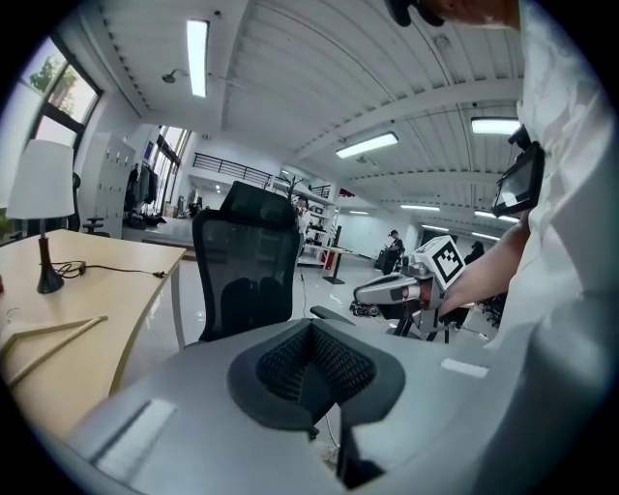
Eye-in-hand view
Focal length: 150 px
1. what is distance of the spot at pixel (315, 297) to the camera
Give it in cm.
around 242.8 centimeters
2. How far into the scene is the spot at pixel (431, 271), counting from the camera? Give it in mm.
around 188 millimeters
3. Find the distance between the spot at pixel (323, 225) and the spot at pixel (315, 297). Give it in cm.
around 227.8 centimeters
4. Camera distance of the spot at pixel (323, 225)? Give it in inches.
around 163.0 inches
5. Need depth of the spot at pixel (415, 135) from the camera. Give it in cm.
around 167.1 centimeters
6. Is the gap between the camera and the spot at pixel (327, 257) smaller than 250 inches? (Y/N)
Y
